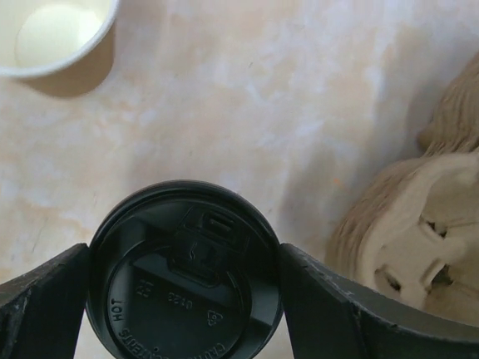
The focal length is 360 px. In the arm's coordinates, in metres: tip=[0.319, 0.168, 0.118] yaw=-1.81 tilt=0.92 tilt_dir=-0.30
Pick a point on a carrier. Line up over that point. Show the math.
Carrier: pixel (474, 191)
Spot straight below the gripper: (184, 251)
Error right in the picture ≈ 0.161 m
Error up in the picture ≈ 0.030 m
Picture right, in the arm's axes = (cos(yaw), sin(yaw)) = (cos(-1.81), sin(-1.81)) = (-0.237, -0.972)
Picture up, in the arm's axes = (-sin(yaw), cos(yaw)) = (0.972, -0.237)
Move = error right × picture right + error up × picture up = 0.161 × (-0.237, -0.972) + 0.030 × (0.972, -0.237) = (-0.009, -0.164) m
Target = tip + move = (0.319, 0.168) + (-0.009, -0.164) = (0.310, 0.004) m
Length of the move = √((-0.009)² + (-0.164)²) = 0.164 m
Lined up to begin with (within 0.02 m)? 0.164 ≥ 0.02, so no
